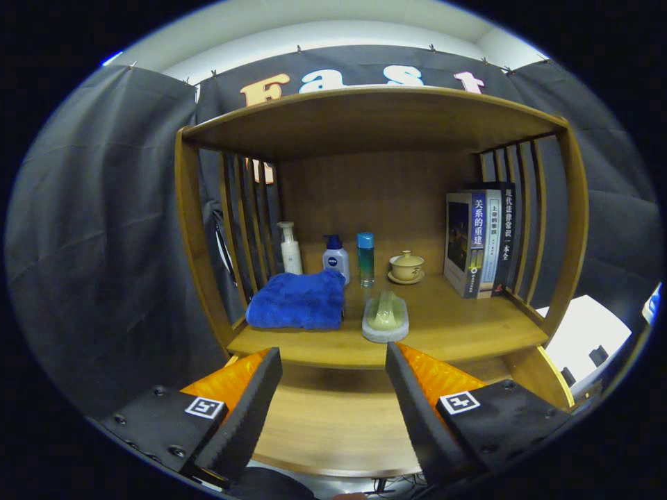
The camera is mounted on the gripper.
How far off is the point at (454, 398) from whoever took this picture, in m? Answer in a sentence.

Seen from the camera, the point at (454, 398) lies at a depth of 0.064 m.

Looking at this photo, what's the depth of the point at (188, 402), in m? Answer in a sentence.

In this image, the depth of the point at (188, 402) is roughly 0.059 m.

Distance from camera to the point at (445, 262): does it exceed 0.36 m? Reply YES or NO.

YES

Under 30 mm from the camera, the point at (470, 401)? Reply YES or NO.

NO

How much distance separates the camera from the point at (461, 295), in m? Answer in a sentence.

The camera is separated from the point at (461, 295) by 0.437 m.

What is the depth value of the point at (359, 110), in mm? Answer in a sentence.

Looking through the camera, the point at (359, 110) is about 268 mm away.

